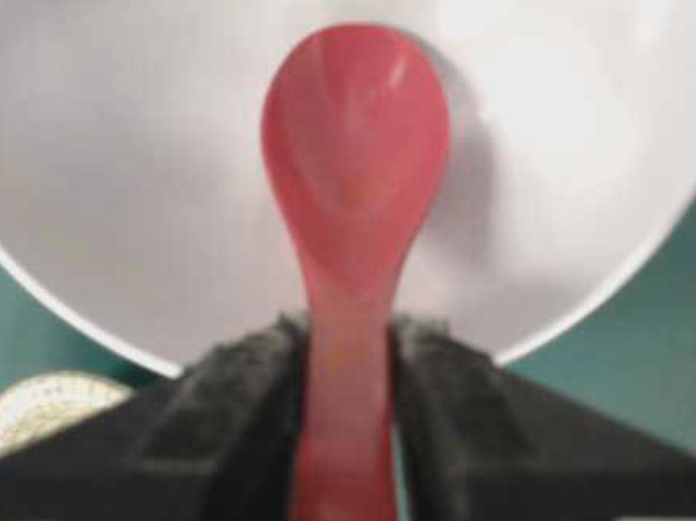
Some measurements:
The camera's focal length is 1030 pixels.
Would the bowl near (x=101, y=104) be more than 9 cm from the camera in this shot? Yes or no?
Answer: Yes
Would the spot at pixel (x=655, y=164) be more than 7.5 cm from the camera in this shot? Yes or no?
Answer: Yes
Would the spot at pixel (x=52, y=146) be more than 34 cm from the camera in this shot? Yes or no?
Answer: No
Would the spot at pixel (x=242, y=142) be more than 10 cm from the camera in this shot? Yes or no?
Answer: Yes
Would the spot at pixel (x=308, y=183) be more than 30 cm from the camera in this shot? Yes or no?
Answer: No
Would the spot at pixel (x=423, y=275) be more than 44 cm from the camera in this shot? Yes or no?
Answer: No
